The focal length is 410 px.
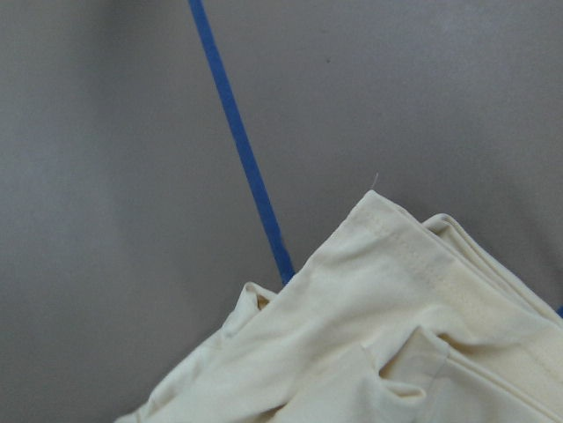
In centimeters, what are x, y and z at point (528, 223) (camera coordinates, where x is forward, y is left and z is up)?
(21.7, -13.1, -0.7)

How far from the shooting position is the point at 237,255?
0.27 m

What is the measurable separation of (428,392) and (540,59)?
19.2 cm

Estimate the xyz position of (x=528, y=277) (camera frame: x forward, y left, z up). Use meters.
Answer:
(0.214, -0.130, -0.035)

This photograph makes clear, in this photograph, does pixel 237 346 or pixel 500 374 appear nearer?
pixel 500 374

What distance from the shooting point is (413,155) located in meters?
0.24

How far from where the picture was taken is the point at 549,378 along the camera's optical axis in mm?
201

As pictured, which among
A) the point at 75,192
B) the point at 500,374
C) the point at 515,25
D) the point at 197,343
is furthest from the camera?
the point at 75,192

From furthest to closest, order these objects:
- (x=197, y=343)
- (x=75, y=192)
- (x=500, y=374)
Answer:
(x=75, y=192) → (x=197, y=343) → (x=500, y=374)

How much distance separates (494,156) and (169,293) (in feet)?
0.73

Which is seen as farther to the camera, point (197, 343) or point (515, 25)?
point (197, 343)

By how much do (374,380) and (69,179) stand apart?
10.65 inches

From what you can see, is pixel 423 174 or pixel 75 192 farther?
pixel 75 192

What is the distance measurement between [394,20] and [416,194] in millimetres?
111

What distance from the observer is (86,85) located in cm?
33.1

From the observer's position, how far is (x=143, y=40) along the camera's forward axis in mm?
317

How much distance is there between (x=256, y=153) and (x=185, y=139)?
58 mm

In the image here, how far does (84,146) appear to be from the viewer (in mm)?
324

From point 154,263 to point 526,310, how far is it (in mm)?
231

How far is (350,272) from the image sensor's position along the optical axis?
0.24 meters

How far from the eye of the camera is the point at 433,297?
0.22 metres

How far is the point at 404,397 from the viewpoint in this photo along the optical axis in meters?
0.21

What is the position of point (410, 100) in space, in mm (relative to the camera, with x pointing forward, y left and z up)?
(246, -77, 66)
